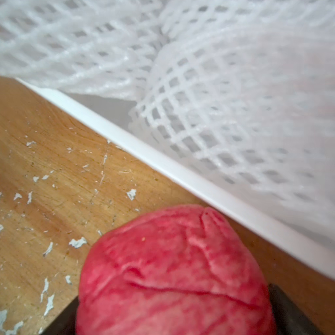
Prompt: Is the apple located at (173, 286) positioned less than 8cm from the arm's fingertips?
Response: Yep

